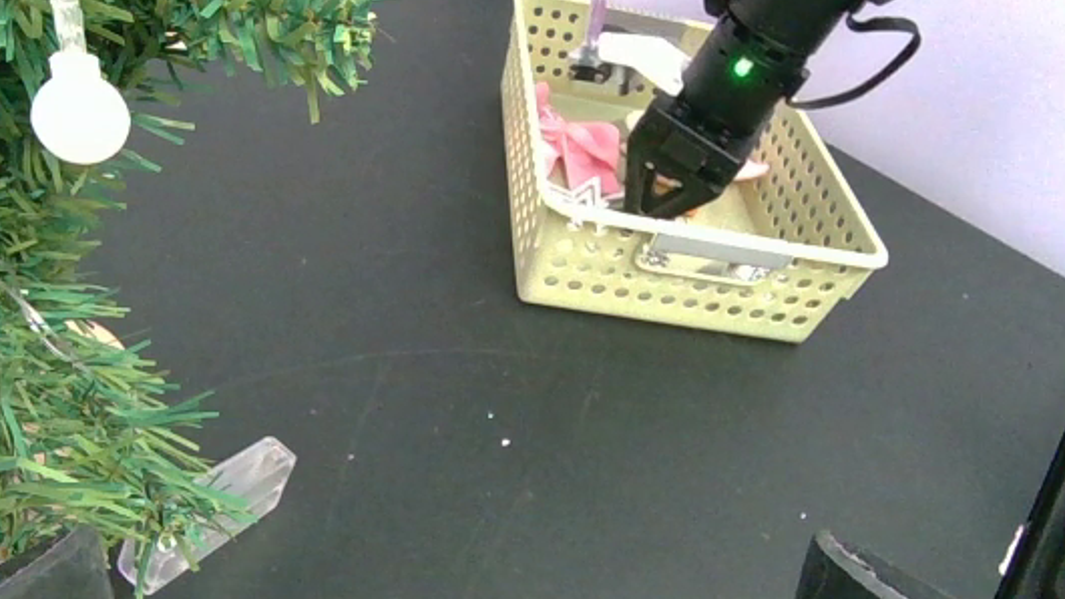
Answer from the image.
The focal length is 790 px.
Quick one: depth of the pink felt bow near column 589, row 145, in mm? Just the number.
610
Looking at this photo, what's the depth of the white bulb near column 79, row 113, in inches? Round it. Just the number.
5
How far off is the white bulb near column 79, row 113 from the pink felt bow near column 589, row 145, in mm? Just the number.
515
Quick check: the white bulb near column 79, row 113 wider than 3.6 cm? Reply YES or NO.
NO
